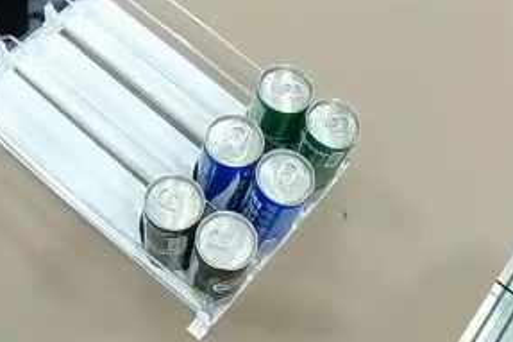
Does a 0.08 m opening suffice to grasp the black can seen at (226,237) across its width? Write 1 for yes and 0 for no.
1
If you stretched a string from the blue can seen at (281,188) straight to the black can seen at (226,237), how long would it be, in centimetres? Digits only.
6
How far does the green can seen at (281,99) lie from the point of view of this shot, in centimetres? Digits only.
56
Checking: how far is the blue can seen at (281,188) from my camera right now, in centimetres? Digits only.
54
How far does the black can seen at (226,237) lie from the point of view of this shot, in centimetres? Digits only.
53
